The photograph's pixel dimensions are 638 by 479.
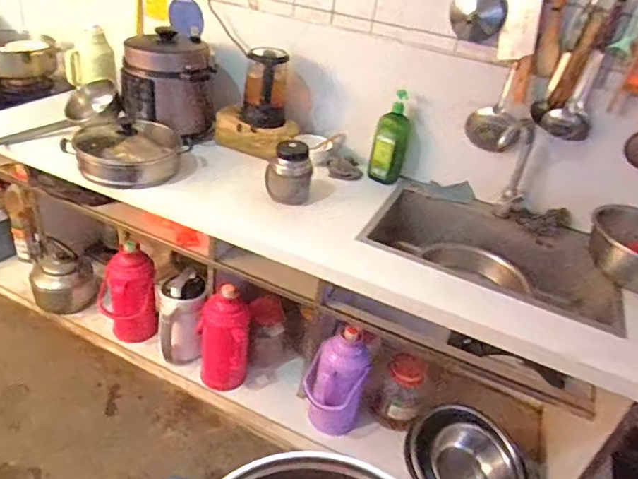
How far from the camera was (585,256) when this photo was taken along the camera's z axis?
1.307 metres

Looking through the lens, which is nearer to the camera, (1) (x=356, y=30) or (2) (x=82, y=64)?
(1) (x=356, y=30)

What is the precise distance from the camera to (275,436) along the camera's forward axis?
1583mm

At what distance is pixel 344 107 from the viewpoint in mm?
1491

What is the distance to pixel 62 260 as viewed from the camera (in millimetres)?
1684

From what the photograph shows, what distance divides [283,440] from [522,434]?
70.1 cm

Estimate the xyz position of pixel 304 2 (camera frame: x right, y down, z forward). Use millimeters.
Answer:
(-41, -654, 1396)

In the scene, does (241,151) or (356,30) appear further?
(241,151)

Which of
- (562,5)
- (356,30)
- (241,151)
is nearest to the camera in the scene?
(562,5)

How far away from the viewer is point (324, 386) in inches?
56.97

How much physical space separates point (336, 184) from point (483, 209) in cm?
42.4

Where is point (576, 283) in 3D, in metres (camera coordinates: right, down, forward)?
(0.690, 0.118, 1.373)

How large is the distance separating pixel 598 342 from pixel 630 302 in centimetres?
12.9

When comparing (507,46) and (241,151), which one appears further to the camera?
(241,151)

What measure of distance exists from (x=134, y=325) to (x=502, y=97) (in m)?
1.314

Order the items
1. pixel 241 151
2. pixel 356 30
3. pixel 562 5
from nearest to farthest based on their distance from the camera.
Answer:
pixel 562 5, pixel 356 30, pixel 241 151

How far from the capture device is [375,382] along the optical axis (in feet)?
5.099

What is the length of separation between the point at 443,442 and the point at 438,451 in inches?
1.19

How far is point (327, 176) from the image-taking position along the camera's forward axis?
146.7 centimetres

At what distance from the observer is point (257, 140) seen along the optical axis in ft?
4.769

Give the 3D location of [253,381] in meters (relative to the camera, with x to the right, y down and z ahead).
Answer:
(-0.216, 0.466, 1.662)

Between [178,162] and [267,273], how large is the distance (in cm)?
40.2

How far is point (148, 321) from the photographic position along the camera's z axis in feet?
5.567
